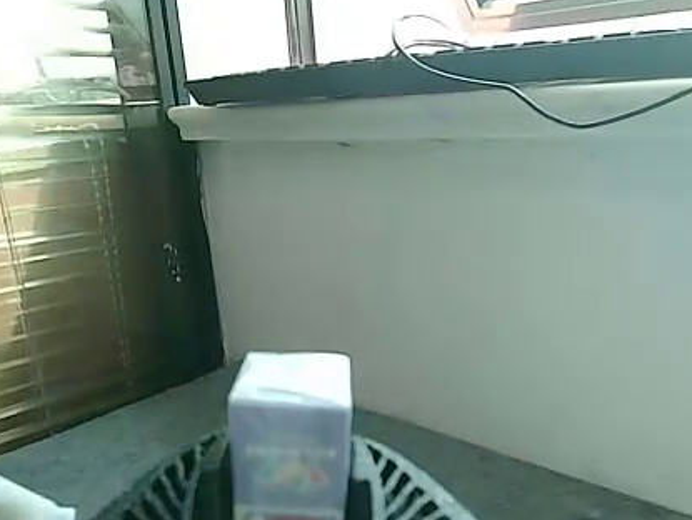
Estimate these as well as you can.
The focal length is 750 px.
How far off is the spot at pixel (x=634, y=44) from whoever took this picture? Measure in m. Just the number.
0.41
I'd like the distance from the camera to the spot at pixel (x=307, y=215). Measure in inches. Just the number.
26
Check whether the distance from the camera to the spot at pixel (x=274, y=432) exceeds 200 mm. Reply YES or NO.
NO
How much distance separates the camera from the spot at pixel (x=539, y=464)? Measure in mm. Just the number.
545
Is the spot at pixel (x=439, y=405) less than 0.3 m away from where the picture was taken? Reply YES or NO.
NO
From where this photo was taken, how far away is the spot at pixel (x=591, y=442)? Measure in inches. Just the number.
20
